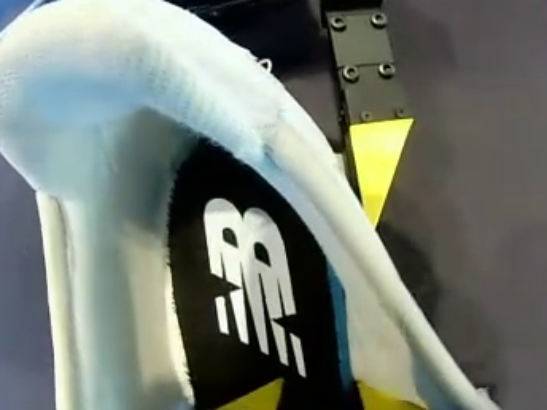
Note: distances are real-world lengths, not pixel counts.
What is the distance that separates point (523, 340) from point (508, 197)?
0.219 ft

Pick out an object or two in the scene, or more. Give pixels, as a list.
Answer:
- black insole (255, 297)

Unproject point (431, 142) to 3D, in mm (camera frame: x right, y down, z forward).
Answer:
(69, -30, 136)

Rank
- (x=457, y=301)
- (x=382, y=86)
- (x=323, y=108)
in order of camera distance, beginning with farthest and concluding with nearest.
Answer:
(x=323, y=108) > (x=457, y=301) > (x=382, y=86)

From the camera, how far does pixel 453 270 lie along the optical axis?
12.4cm

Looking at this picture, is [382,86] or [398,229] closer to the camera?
[382,86]

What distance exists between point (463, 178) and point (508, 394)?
0.340ft

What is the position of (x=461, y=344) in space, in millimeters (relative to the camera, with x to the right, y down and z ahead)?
(80, 58, 117)

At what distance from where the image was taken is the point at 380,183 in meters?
0.10

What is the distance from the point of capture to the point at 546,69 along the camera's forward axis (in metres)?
0.13

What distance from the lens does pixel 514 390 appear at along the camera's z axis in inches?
4.16

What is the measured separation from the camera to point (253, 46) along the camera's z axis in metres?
0.17

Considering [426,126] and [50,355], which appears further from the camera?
[50,355]

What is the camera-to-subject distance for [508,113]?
130 mm

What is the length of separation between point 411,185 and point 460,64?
73 millimetres

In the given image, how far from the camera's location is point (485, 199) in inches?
4.95

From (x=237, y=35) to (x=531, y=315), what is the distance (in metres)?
0.20

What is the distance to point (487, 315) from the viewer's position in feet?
0.38
